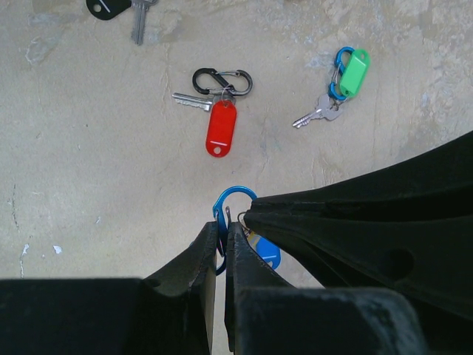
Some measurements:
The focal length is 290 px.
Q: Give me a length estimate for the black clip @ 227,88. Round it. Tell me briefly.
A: It measures roughly 2 inches.
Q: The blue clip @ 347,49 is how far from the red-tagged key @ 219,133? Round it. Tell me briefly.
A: Straight line: 6 inches.
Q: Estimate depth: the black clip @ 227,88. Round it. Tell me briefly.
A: About 10 inches.
